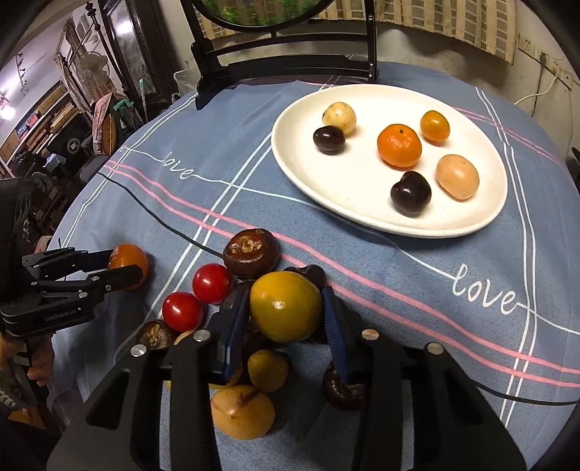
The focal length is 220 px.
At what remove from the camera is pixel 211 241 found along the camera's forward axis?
0.635 feet

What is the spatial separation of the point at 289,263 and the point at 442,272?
0.120 metres

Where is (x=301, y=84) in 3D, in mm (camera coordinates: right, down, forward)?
(27, -282, 342)

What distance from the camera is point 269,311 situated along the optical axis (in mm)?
103

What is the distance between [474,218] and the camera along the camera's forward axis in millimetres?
129

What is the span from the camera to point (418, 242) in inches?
6.08

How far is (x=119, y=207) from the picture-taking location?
0.808ft

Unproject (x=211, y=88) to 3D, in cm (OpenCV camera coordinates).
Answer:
(-16.7, -32.6, 39.0)

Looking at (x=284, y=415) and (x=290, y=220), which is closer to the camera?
(x=284, y=415)

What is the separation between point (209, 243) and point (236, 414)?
0.471 feet

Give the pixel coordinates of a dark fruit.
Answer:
(308, 274)

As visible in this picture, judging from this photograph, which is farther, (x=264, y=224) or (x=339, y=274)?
(x=264, y=224)

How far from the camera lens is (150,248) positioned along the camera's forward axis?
0.670 feet

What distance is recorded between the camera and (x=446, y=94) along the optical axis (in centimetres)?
25.1

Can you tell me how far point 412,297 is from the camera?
0.131 metres

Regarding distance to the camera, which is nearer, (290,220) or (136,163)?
(290,220)

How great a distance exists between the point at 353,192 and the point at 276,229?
0.242ft

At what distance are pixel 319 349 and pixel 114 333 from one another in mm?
195
